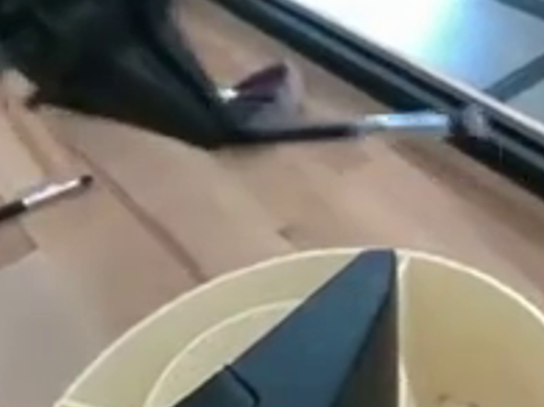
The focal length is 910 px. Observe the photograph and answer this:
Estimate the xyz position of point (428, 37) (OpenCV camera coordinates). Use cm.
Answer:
(37.7, -39.9, 214.0)

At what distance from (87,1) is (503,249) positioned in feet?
0.65

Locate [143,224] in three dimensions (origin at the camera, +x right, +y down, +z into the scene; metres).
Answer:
(-0.060, 0.009, 0.471)

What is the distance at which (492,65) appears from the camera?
1.98 meters

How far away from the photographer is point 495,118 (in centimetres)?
43.6

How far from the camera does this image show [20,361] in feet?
1.38

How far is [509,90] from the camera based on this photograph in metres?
1.89

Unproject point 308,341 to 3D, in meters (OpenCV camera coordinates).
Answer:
(0.004, 0.012, 0.082)

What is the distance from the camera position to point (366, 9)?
2.31 m

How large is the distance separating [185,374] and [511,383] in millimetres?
89

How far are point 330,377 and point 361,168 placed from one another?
0.39 meters

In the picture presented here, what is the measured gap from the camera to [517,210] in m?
0.41

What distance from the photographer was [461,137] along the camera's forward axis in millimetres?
445

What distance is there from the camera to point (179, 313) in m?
0.28

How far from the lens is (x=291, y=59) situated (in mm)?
556

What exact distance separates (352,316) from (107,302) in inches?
14.12
